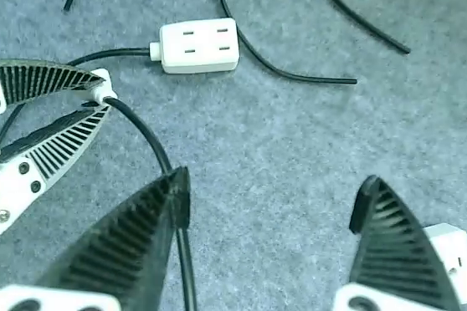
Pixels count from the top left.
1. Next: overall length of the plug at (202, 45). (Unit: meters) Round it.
The true length of the plug at (202, 45), not its pixel size, is 0.06 m.
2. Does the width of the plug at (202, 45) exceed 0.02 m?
Yes.
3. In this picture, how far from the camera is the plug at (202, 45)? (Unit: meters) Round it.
The distance from the camera to the plug at (202, 45) is 0.24 m.
